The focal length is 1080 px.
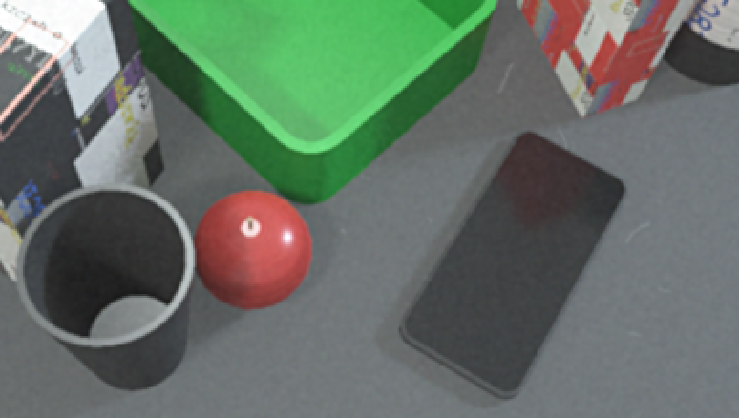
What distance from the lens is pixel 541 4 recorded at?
626 millimetres

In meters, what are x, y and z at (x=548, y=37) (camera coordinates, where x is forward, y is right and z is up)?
(0.631, 0.105, 0.101)

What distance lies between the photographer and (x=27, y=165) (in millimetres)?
444

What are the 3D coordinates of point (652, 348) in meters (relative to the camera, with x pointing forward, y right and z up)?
(0.570, 0.149, -0.073)

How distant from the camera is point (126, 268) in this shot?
0.530m

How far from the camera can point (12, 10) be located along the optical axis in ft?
1.406

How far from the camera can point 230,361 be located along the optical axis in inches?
21.65

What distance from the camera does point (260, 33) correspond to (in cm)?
63.1

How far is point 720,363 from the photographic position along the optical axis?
22.40 inches

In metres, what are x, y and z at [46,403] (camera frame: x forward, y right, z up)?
(0.534, -0.160, -0.096)

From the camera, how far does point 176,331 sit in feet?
1.578

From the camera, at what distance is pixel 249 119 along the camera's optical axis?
54.8 cm
